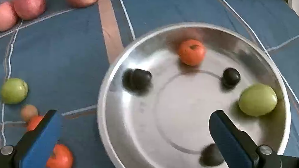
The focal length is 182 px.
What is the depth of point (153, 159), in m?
0.177
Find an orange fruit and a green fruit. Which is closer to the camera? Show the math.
Orange fruit: at (191, 52), depth: about 22.6 cm
Green fruit: at (258, 100), depth: about 17.0 cm
Comparison: 17.0 < 22.6
Closer to the camera: green fruit
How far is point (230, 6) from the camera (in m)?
0.308
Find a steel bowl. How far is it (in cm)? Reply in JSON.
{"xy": [124, 153], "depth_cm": 16.7}
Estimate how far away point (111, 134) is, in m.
0.175
